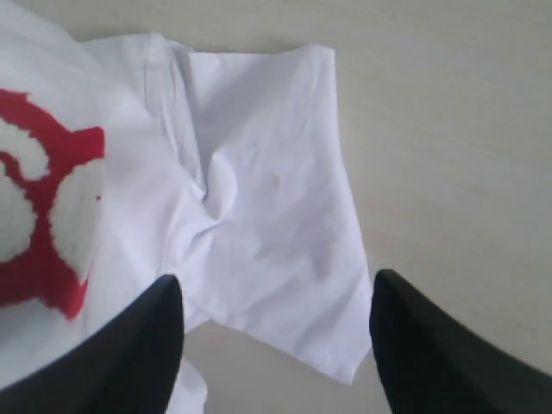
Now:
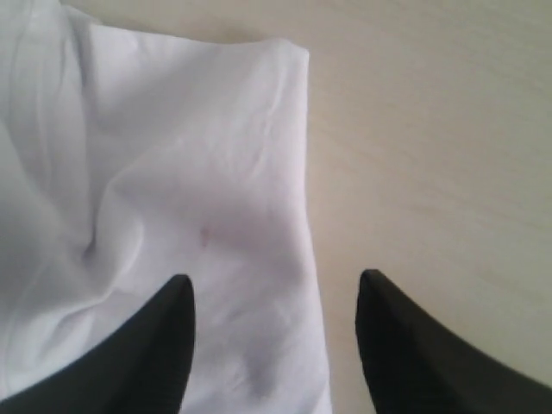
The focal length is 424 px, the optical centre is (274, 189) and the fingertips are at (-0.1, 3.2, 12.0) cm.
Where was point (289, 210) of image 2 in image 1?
[329, 157]
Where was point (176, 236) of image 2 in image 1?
[258, 183]
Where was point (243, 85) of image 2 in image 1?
[290, 79]
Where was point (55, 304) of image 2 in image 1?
[190, 227]
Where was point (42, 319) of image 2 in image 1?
[183, 236]
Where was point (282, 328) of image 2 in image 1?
[332, 233]
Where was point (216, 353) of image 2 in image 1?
[290, 254]
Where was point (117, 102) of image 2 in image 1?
[210, 101]
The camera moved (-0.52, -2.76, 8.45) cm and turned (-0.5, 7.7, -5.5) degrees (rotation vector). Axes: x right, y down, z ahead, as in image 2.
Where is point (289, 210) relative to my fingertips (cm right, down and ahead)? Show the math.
In image 1: (329, 157)
Lens distortion: small
Corrected for the turn = (329, 157) rotated by (0.5, -7.7, 5.5) degrees = (275, 156)
Parallax in y = 156 − 210 = -54 px
Pixels from centre = 156 − 189 = -33 px
Depth = (focal length × move down − pixels from centre × move ahead) ÷ parallax = (424 × (-2.76) − (-33) × 8.45) ÷ (-54) = (-1170.24 − (-278.85)) ÷ (-54) = -891.39 ÷ (-54) = 16.5 cm
Right of the camera = (x − centre x) × depth ÷ focal length = (289 − 274) × 16.5 ÷ 424 = 0.6 cm
Down from the camera = (y − centre y) × depth ÷ focal length = (210 − 189) × 16.5 ÷ 424 = 0.8 cm
From the fingertips = (right, down, depth) − fingertips = (0.6, 0.8, 16.5) − (-0.1, 3.2, 12.0) = (0.7, -2.4, 4.5) cm
Is that point where the fingertips would close? no
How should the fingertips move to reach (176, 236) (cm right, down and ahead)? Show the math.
In image 1: (258, 183)
Lens distortion: small
Corrected for the turn = (258, 183) rotated by (0.5, -7.7, 5.5) degrees = (201, 175)
Parallax in y = 175 − 236 = -61 px
Pixels from centre = 175 − 189 = -14 px
Depth = (focal length × move down − pixels from centre × move ahead) ÷ parallax = (424 × (-2.76) − (-14) × 8.45) ÷ (-61) = (-1170.24 − (-118.3)) ÷ (-61) = -1051.94 ÷ (-61) = 17.2 cm
Right of the camera = (x − centre x) × depth ÷ focal length = (176 − 274) × 17.2 ÷ 424 = -4.0 cm
Down from the camera = (y − centre y) × depth ÷ focal length = (236 − 189) × 17.2 ÷ 424 = 1.9 cm
From the fingertips = (right, down, depth) − fingertips = (-4.0, 1.9, 17.2) − (-0.1, 3.2, 12.0) = (-3.9, -1.3, 5.2) cm
Is that point where the fingertips would close? no
